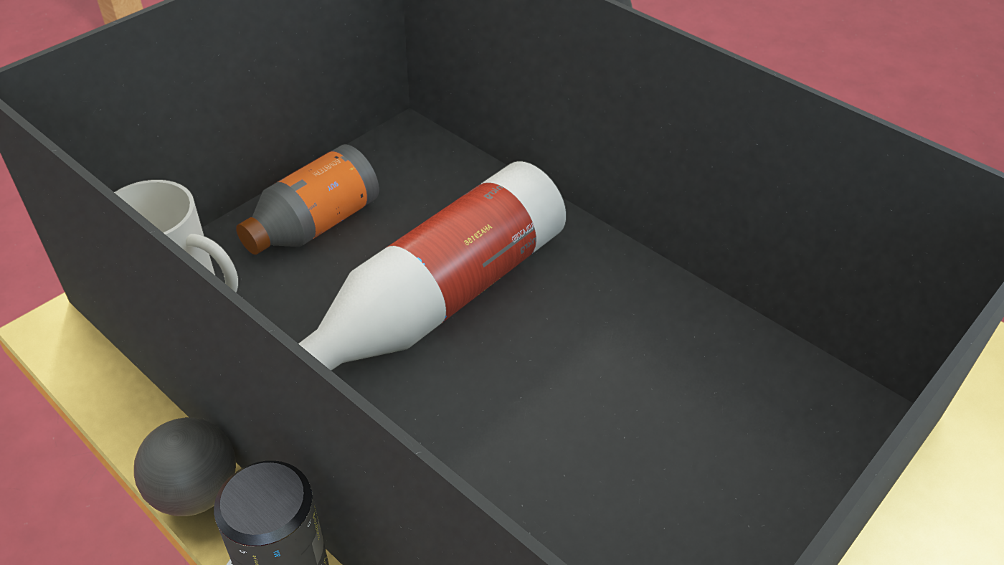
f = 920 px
**Question:** The ball seen at (183,466) vs the bottle seen at (439,267): is the first one farther from the camera? (Y/N)
**Answer:** N

**Question:** In this photo, does pixel (960,472) lie less than 100 cm from the point the shot was taken from? (Y/N)
**Answer:** Y

**Question:** Looking at this photo, what's the depth of pixel (791,257)? (Unit: cm)
**Answer:** About 72.9 cm.

